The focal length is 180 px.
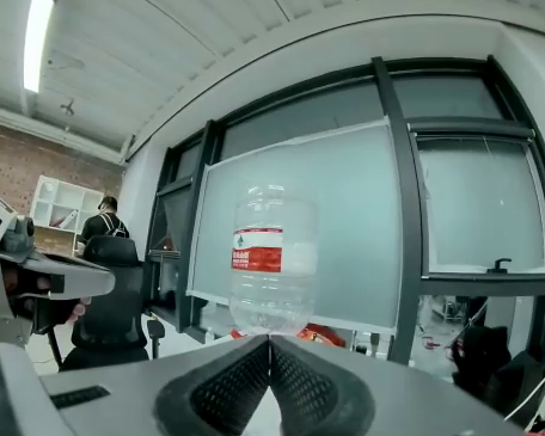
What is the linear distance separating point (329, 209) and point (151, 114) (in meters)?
2.534

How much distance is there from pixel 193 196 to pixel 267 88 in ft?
3.846

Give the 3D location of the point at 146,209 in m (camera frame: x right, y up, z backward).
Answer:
(-1.583, 0.143, -2.023)

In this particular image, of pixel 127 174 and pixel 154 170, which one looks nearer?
pixel 154 170

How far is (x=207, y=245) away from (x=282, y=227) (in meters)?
1.259

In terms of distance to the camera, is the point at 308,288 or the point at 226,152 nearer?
the point at 308,288

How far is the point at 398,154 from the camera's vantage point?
813 mm

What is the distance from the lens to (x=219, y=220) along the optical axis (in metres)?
1.486

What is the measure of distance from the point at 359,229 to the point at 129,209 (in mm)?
2521

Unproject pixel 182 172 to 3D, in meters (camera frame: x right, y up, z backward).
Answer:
(-1.138, 0.598, -2.160)

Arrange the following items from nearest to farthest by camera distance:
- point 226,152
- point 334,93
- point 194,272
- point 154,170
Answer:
point 334,93 < point 194,272 < point 226,152 < point 154,170

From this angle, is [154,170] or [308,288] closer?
[308,288]

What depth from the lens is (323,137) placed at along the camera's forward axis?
1164mm

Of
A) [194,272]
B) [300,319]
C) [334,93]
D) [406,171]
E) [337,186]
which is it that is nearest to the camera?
[300,319]

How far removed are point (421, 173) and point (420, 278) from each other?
500mm

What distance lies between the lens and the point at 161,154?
2.238 metres

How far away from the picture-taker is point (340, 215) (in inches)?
38.70

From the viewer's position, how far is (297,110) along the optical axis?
145.6cm

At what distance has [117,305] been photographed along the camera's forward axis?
2.680 ft

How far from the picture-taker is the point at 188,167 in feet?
6.886

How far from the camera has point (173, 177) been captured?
224.3 cm

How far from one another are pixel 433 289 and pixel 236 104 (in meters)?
2.055

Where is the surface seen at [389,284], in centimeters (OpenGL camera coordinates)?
(58.0, -31.7, -76.0)
